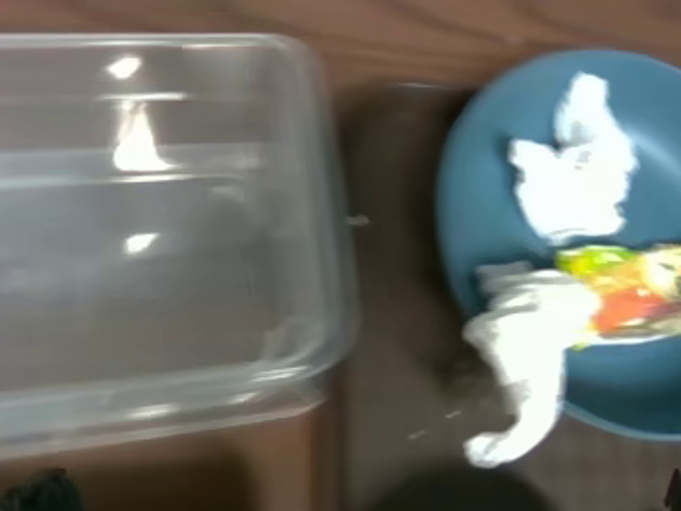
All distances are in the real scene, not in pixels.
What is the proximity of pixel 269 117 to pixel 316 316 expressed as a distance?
10.9 cm

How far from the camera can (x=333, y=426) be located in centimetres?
29.6

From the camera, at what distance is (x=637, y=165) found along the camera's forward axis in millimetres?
359

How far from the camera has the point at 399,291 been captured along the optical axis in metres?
0.324

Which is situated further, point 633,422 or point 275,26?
point 275,26

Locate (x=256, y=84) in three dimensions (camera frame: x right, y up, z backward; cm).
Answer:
(-3.5, 7.1, -26.7)

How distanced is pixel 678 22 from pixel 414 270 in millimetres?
266

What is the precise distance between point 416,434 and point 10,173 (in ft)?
0.776

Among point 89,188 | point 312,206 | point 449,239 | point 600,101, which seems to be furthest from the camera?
point 600,101

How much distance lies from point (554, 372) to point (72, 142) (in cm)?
24.6

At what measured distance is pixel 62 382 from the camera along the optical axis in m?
0.288

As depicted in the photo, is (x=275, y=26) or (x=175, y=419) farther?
(x=275, y=26)

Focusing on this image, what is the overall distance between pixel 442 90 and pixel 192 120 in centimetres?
15.3

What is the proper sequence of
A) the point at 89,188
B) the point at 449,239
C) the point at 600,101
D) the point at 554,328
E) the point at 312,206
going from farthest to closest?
the point at 600,101 → the point at 89,188 → the point at 449,239 → the point at 554,328 → the point at 312,206

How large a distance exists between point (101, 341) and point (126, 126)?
0.327 feet

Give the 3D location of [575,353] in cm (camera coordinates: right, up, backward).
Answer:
(12.4, -5.1, -32.2)

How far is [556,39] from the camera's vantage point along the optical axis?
397 mm

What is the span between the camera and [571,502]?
29.8cm

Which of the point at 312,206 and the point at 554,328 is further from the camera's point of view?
the point at 554,328

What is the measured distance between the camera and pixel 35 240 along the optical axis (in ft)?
1.012

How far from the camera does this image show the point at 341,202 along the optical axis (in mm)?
336

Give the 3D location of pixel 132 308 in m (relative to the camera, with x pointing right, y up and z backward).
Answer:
(-0.098, -0.026, -0.303)

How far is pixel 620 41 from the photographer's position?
404 millimetres
